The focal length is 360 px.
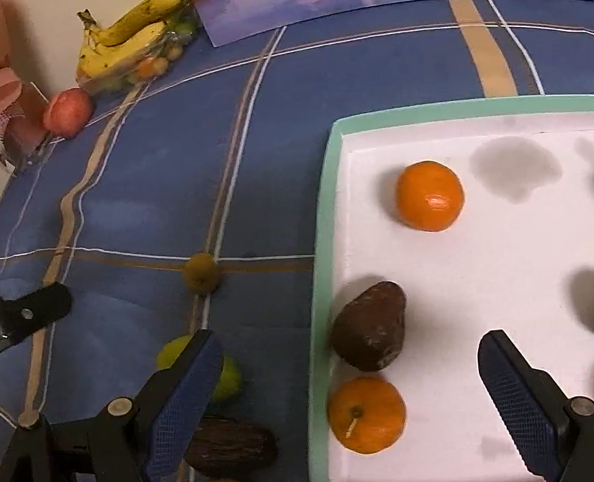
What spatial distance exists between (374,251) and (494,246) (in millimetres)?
68

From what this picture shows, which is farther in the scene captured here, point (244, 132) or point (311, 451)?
point (244, 132)

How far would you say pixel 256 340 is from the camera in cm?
20.3

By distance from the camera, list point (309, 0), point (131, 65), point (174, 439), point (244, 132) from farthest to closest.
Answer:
point (131, 65)
point (309, 0)
point (244, 132)
point (174, 439)

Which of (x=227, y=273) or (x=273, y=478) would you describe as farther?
(x=227, y=273)

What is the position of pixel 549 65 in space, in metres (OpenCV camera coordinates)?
(0.193, -0.140, 0.200)

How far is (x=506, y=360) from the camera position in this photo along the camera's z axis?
79 mm

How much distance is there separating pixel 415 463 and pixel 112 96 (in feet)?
1.921

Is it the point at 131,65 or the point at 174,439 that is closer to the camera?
the point at 174,439

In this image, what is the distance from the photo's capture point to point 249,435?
161 millimetres

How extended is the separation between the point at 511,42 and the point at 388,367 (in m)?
0.273

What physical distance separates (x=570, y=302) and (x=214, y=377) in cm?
17.0

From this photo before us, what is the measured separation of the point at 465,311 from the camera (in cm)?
16.2

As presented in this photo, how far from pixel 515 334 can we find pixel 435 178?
3.56 inches

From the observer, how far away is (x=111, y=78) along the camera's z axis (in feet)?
1.397

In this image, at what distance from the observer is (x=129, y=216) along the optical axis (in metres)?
0.301

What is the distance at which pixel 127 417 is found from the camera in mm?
69

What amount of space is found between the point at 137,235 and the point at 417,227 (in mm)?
228

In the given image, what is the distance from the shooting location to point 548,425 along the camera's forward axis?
5.5 cm

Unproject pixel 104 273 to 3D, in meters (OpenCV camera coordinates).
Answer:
(-0.174, 0.029, 0.283)

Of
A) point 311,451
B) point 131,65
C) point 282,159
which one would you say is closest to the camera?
point 311,451

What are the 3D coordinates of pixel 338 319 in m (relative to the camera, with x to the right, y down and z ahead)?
(0.019, 0.037, 0.162)

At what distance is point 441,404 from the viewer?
0.484 ft
